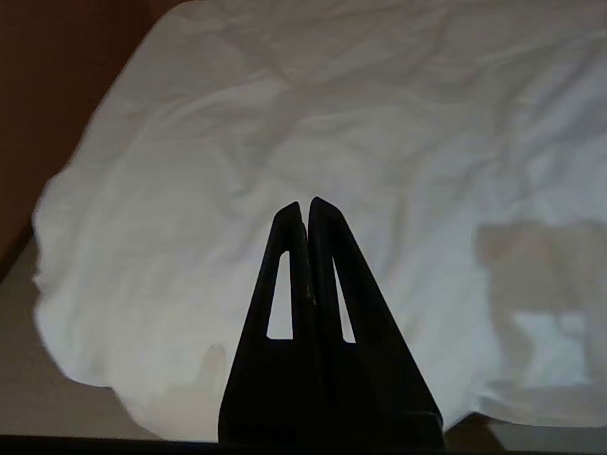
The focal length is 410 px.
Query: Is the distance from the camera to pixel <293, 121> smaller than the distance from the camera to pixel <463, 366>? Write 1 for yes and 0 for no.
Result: 0
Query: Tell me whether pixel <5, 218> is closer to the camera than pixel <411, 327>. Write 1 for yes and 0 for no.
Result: 0
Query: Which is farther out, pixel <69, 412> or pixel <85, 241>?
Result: pixel <69, 412>
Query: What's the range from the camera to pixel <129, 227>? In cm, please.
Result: 46.2 centimeters
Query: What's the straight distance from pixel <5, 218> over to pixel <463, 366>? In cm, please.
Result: 130.5 centimeters
